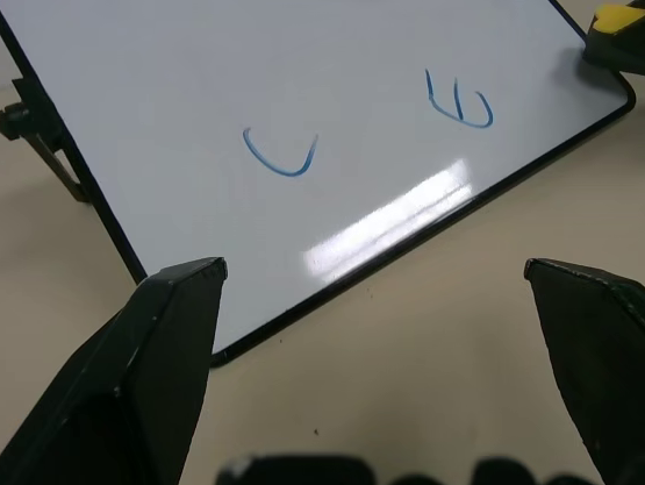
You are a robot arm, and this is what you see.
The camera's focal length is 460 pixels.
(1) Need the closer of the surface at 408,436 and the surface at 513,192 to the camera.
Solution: surface at 408,436
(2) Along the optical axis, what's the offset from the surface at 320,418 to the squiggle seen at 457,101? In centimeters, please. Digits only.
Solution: 7
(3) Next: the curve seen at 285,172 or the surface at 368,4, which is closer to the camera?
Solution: curve seen at 285,172
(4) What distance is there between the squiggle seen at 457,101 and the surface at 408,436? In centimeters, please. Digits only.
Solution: 17
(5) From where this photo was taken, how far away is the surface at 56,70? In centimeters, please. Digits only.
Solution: 20
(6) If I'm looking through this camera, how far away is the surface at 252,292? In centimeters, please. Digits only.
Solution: 19
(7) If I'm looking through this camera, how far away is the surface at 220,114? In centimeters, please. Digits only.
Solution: 21
